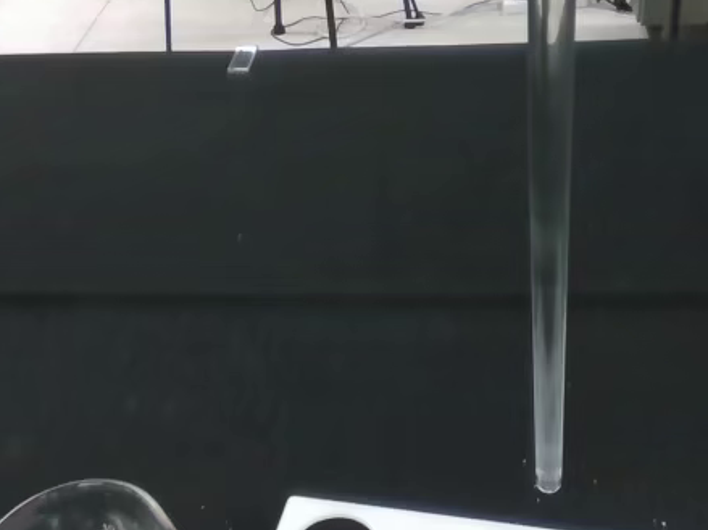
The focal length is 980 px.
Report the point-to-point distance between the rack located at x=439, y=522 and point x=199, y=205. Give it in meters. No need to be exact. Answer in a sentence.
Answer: I get 0.38 meters.
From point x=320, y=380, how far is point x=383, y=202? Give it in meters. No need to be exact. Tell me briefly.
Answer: 0.17 meters
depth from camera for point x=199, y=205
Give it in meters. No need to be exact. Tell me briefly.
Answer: Approximately 0.69 meters.
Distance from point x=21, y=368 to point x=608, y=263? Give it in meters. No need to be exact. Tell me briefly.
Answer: 0.35 meters or so.
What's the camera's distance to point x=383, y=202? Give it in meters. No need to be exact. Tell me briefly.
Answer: Looks like 0.67 meters.
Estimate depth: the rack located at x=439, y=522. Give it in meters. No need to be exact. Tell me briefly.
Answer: Roughly 0.36 meters.
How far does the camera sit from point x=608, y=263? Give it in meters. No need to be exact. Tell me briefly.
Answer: About 0.60 meters from the camera.
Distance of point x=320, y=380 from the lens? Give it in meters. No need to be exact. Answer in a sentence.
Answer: It's about 0.54 meters away.
